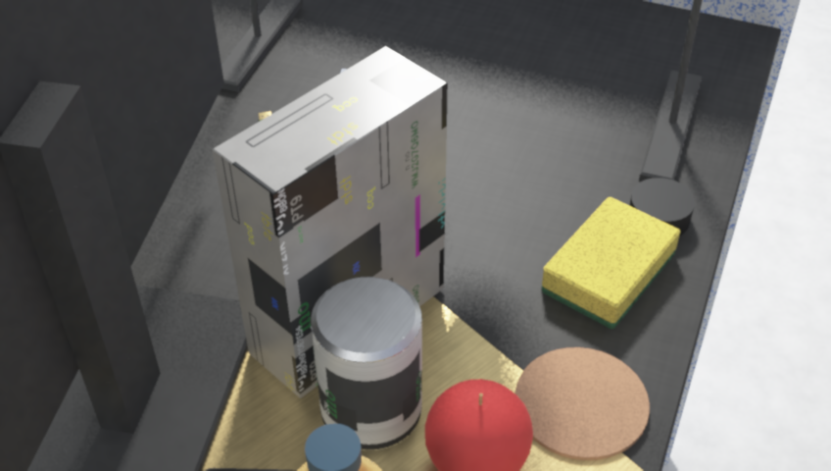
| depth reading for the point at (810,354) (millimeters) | 1892 |
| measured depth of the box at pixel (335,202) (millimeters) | 724 |
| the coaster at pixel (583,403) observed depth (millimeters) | 812 |
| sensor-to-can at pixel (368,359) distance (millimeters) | 712 |
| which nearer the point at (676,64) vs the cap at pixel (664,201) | cap at pixel (664,201) |
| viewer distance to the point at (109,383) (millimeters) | 748 |
